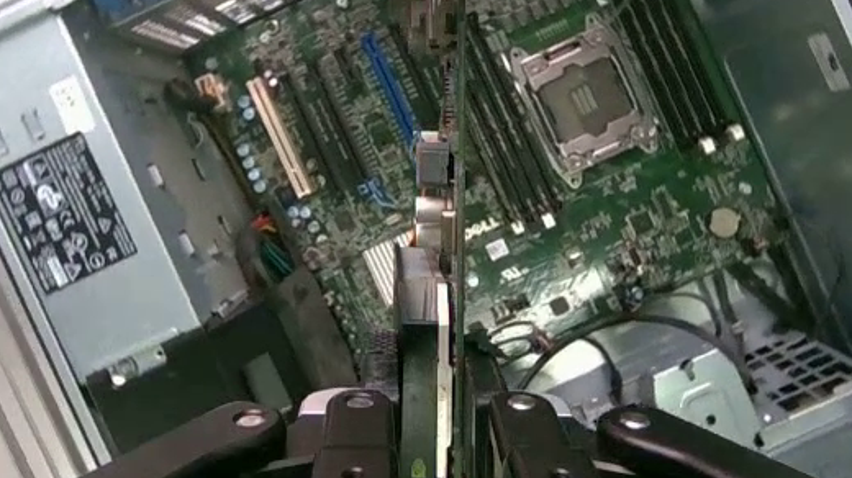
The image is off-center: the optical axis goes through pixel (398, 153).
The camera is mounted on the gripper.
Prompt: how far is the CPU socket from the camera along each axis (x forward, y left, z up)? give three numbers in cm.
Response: (43.5, -12.5, 4.1)

